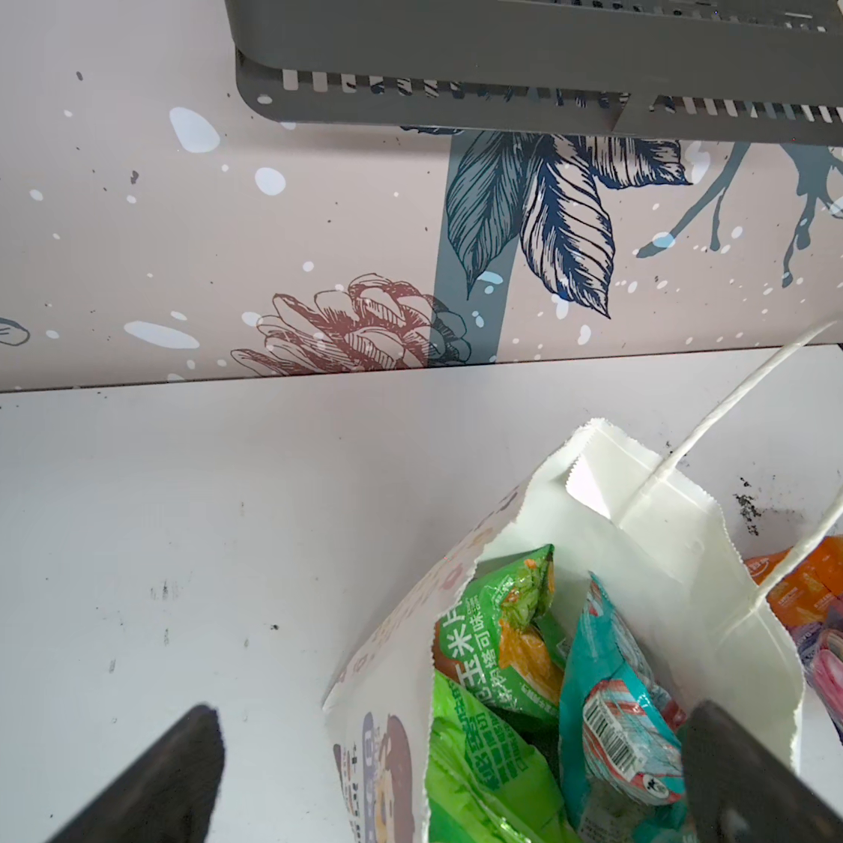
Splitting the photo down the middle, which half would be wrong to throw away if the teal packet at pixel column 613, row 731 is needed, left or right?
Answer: Right.
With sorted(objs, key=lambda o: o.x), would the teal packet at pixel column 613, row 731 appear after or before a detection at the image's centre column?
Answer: After.
